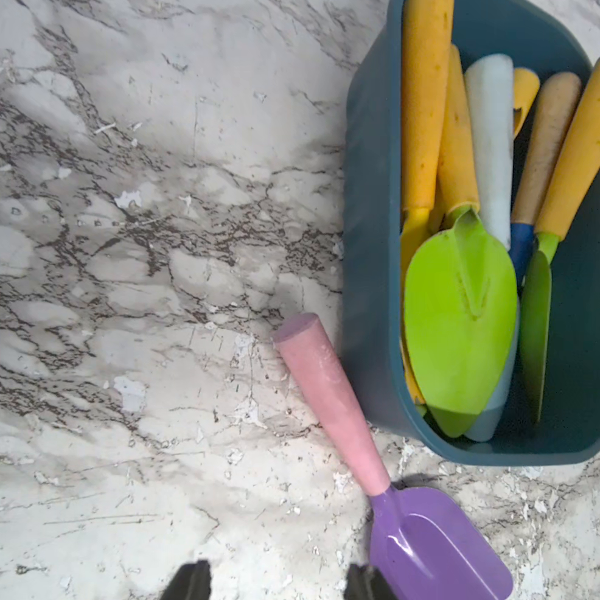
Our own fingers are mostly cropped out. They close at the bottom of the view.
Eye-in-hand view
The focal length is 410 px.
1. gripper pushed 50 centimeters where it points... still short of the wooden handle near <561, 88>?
No.
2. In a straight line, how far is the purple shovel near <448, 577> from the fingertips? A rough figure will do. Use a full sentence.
The separation between the fingertips and the purple shovel near <448, 577> measures 18 centimeters.
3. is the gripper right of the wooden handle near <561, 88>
No.
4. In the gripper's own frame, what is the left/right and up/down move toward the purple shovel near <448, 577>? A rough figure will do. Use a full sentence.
In the gripper frame, pointing the fingers straight at the purple shovel near <448, 577> calls for a shift of 10 centimeters right and 12 centimeters down.
